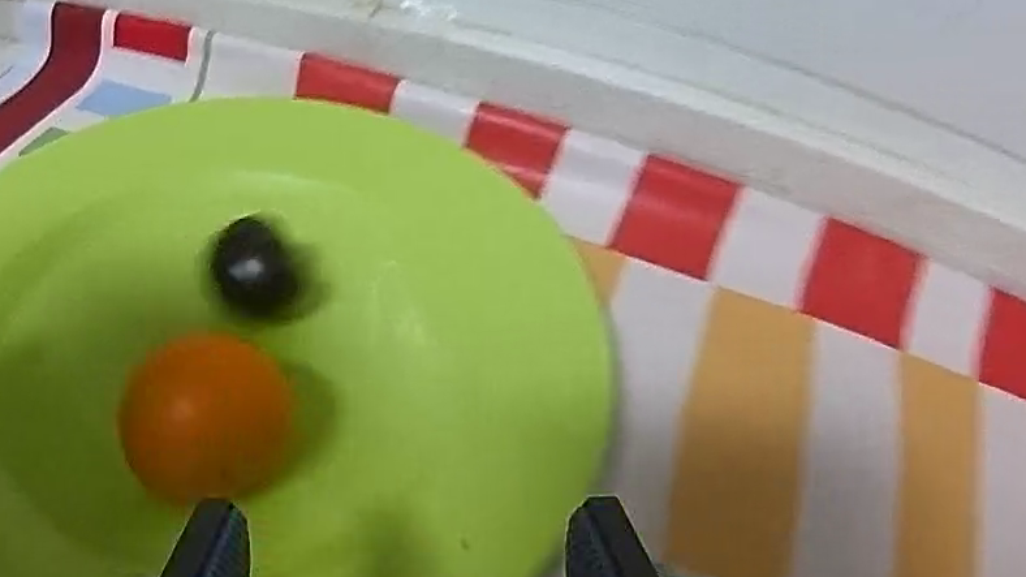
Q: To get to the dark fruit located at (254,267), what vertical direction in the photo does the orange fruit located at (211,403) need to move in?
A: up
Q: Is the 60 millimeters finger gap wide enough to fit the dark fruit located at (254,267)? Yes or no?
A: yes
